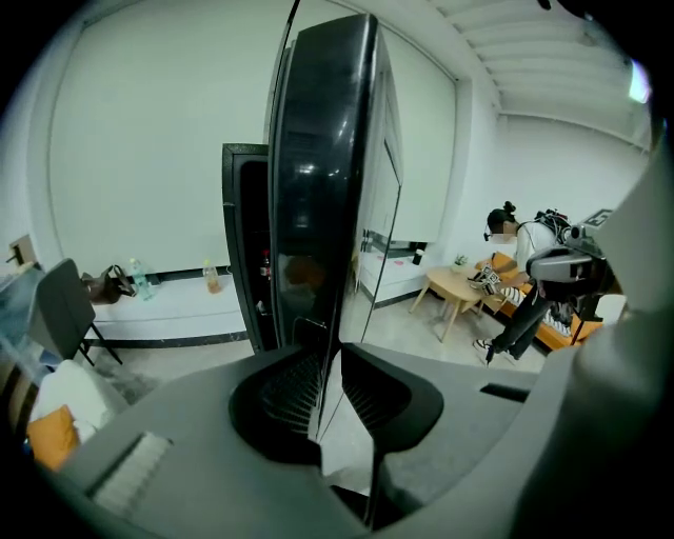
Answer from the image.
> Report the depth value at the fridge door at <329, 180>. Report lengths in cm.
approximately 8 centimeters
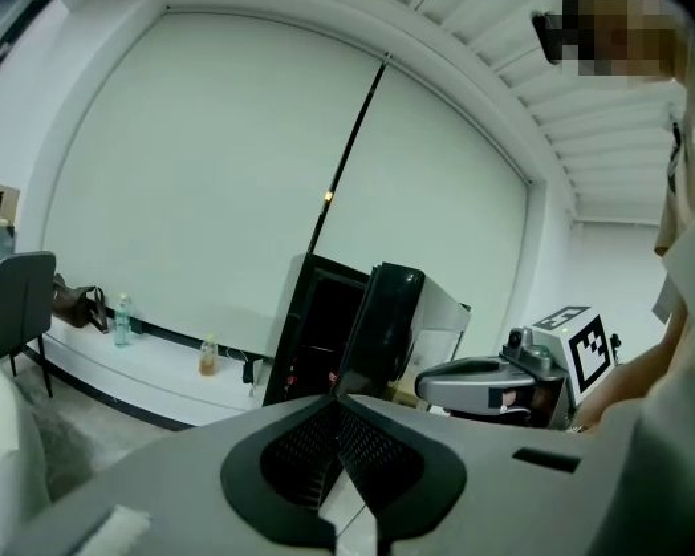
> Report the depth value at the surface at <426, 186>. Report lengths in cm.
approximately 120 centimeters
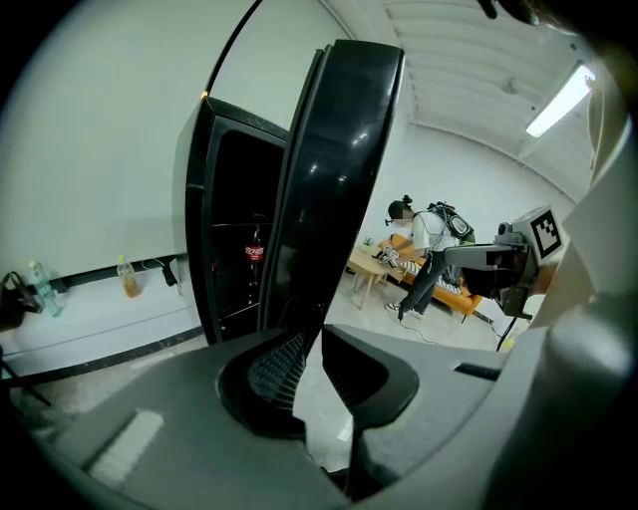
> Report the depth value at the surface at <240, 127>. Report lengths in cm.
approximately 15 centimeters
